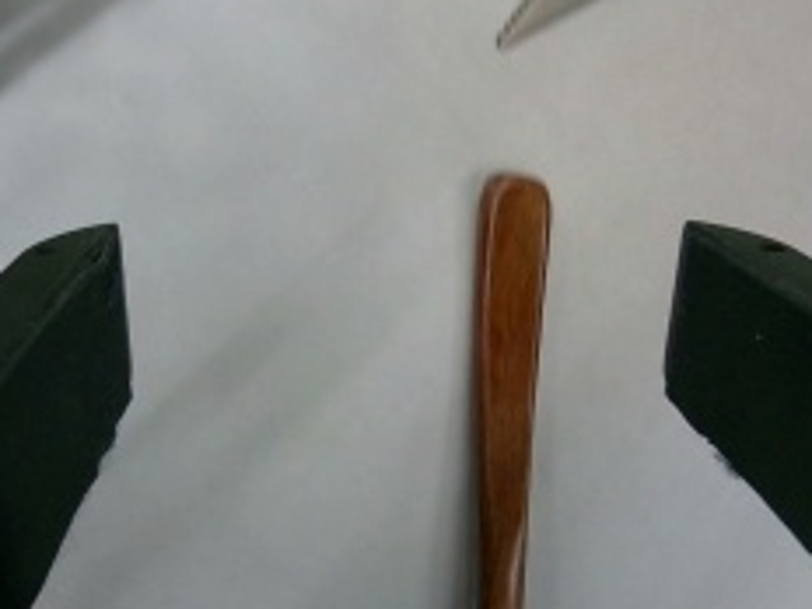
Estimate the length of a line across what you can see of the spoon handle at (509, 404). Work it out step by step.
Actual span ≈ 1.2 cm
Endpoints: (477, 402), (533, 406)
Span in the image = √((533 − 477)² + (406 − 402)²) = 56 px
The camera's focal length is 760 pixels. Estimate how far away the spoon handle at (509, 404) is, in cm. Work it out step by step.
Depth = focal length × actual span / span in the image = 760 × 1.2 / 56 = 16.3 cm
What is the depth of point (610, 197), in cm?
18.1
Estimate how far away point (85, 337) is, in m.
0.09
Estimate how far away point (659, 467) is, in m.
0.17
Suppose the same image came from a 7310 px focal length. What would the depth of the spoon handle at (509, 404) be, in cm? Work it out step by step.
Depth = focal length × actual span / span in the image = 7310 × 1.2 / 56 = 156.6 cm
